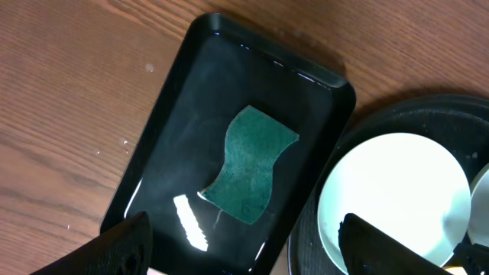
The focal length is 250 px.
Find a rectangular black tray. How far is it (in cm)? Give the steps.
Position in the image: (234, 72)
Endpoints: (148, 123), (308, 195)
Size in the image = sqrt((308 - 148)^2 + (195 - 123)^2) = 175 px
Physical size ≈ 19.1 cm
Depth = focal length * physical size / size in the image = 250 * 19.1 / 175 = 27.3 cm
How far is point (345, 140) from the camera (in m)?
0.284
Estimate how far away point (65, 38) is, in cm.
27.8
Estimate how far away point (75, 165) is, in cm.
29.0
